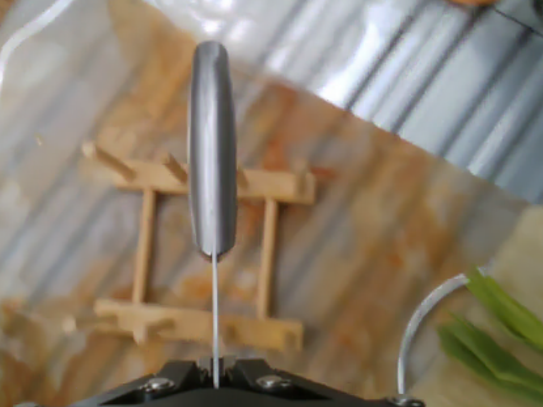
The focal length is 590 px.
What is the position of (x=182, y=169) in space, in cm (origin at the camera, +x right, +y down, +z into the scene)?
(-6.4, -2.5, 42.5)

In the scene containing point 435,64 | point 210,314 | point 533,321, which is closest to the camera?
point 533,321

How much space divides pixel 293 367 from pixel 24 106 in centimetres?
29.4

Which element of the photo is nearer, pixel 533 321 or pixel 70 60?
pixel 533 321

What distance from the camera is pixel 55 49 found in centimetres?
46.7

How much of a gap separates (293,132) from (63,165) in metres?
0.184

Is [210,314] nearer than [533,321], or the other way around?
[533,321]

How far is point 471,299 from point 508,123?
13.6 centimetres

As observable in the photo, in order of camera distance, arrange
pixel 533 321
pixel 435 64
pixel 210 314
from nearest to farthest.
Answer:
1. pixel 533 321
2. pixel 210 314
3. pixel 435 64

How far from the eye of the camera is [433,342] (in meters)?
0.444

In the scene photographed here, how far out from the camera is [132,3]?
470 mm

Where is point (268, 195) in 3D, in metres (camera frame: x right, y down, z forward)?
(-0.002, -0.006, 0.441)

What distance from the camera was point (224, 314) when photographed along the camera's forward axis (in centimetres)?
44.5

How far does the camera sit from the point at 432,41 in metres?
0.472

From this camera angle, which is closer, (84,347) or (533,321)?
(533,321)

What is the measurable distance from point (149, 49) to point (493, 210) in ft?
0.959

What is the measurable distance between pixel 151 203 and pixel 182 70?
11.1 centimetres

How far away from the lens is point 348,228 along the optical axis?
1.492 feet

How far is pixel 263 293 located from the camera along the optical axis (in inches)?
17.53

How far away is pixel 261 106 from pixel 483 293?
211 millimetres

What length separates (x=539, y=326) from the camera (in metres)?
0.407

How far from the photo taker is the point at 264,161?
461mm

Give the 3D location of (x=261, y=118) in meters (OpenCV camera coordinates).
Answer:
(-0.008, -0.067, 0.465)
